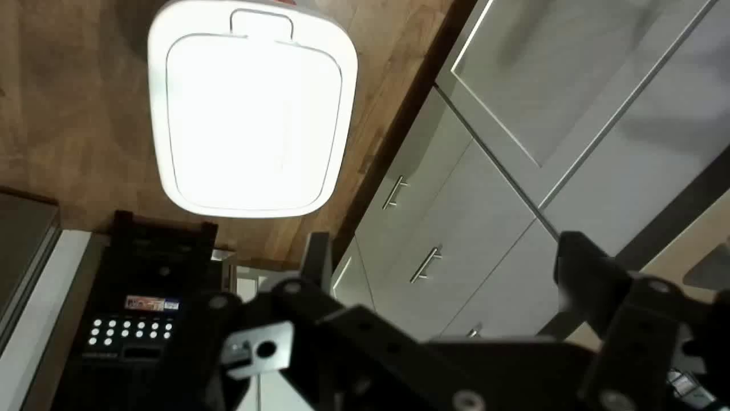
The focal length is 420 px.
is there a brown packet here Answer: No.
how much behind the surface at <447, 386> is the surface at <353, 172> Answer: About 144.6 cm.
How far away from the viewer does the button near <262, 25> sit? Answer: About 60.7 cm.
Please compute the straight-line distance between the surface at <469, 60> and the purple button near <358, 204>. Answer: Not in view.
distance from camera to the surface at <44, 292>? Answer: About 122.7 cm.
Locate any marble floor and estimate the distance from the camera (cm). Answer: Not in view.
